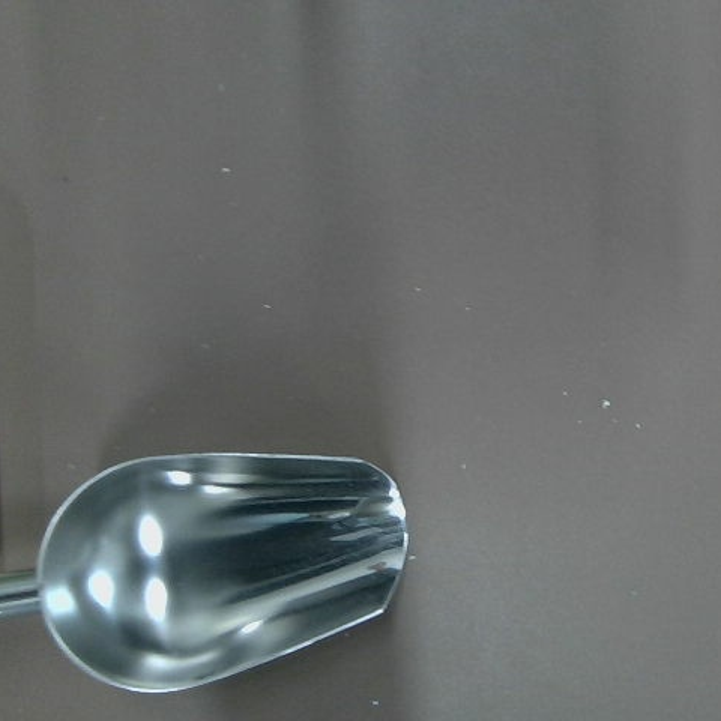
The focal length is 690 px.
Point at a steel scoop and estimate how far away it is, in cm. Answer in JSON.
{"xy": [221, 562], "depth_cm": 30.7}
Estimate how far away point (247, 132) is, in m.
0.315
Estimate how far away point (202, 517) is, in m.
0.305
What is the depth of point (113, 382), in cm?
32.3
